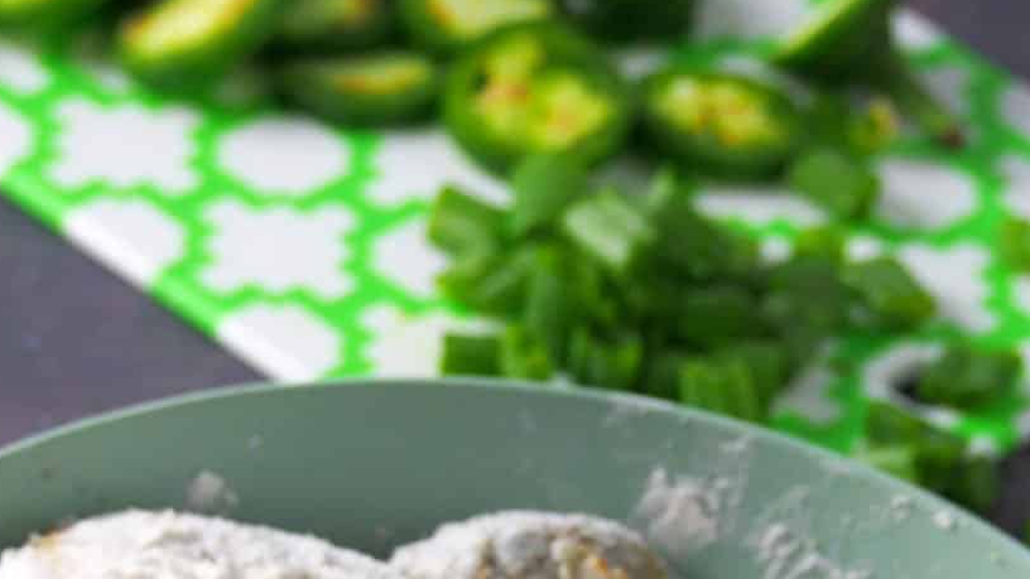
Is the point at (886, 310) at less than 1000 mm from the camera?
yes
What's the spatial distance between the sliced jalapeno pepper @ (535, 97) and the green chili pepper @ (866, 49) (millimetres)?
71
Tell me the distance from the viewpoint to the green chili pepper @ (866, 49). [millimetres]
707
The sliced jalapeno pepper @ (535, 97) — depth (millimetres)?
677
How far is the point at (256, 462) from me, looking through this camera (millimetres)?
541
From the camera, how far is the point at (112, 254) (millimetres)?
663
